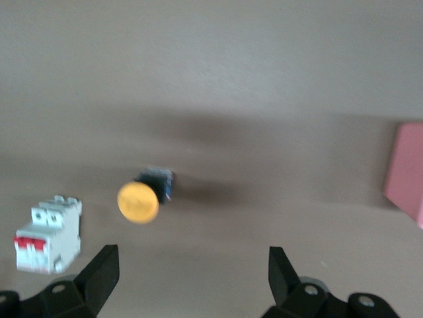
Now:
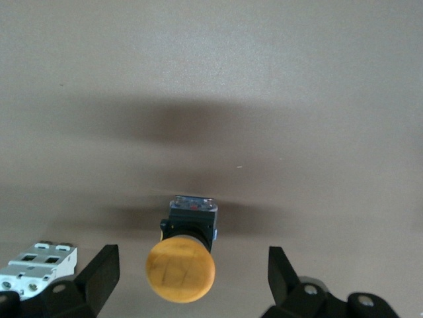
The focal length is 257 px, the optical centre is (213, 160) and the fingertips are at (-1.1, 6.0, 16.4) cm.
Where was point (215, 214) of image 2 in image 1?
[168, 178]
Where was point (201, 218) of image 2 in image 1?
[158, 179]
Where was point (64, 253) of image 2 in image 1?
[73, 204]
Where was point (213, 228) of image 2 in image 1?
[165, 185]
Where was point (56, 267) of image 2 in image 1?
[67, 215]
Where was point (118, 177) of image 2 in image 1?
[110, 155]
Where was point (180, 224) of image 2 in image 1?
[144, 180]
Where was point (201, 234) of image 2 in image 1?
[156, 187]
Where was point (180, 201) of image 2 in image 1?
[148, 170]
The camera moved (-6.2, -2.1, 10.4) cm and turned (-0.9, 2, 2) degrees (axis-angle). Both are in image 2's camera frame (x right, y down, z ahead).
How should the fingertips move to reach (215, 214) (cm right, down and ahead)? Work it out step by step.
Match in image 1: (168, 178)
Lens distortion: small
With the camera's turn undone = (168, 178) rotated by (0.9, -2, -2) degrees = (159, 176)
Shift in x = 159 - 215 = -56 px
Pixels from centre = 159 - 213 = -54 px
Depth = (focal length × move right - pixels from centre × move ahead) / shift = (257 × (-6.2) - (-54) × 10.4) / (-56) = (-1593.4 - (-561.6)) / (-56) = -1031.8 / (-56) = 18.4 cm
Right of the camera = (x - centre x) × depth / focal length = (215 - 213) × 18.4 / 257 = 0.1 cm
Down from the camera = (y - centre y) × depth / focal length = (214 - 160) × 18.4 / 257 = 3.9 cm
From the fingertips = (right, down, depth) - fingertips = (0.1, 3.9, 18.4) - (-1.1, 6.0, 16.4) = (1.2, -2.1, 2.0) cm
Between the fingers? no
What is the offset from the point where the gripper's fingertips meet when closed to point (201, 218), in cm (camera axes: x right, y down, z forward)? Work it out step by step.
Match in image 1: (158, 179)
Lens distortion: small
With the camera's turn undone = (158, 179) rotated by (0.9, -2, -2) degrees = (149, 177)
Shift in x = 149 - 201 = -52 px
Pixels from centre = 149 - 213 = -64 px
Depth = (focal length × move right - pixels from centre × move ahead) / shift = (257 × (-6.2) - (-64) × 10.4) / (-52) = (-1593.4 - (-665.6)) / (-52) = -927.8 / (-52) = 17.8 cm
Right of the camera = (x - centre x) × depth / focal length = (201 - 213) × 17.8 / 257 = -0.8 cm
Down from the camera = (y - centre y) × depth / focal length = (218 - 160) × 17.8 / 257 = 4.0 cm
From the fingertips = (right, down, depth) - fingertips = (-0.8, 4.0, 17.8) - (-1.1, 6.0, 16.4) = (0.3, -2.0, 1.4) cm
Between the fingers? no
